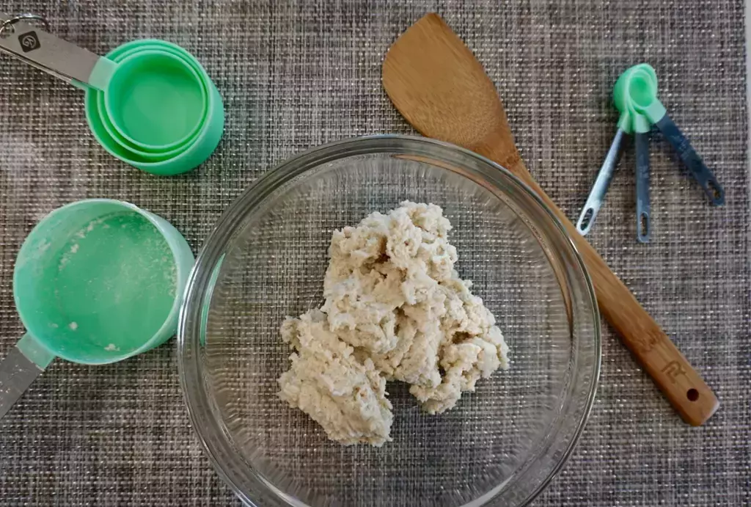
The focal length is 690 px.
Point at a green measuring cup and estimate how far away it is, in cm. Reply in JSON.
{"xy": [176, 155], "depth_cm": 39.1}
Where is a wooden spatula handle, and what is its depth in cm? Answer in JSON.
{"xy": [628, 317], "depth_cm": 40.4}
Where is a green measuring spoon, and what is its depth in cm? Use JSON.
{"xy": [658, 117], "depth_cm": 41.1}
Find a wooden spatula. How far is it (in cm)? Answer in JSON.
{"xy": [485, 130], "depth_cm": 41.2}
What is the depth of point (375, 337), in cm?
35.2
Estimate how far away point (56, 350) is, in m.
0.382
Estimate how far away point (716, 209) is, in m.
0.424
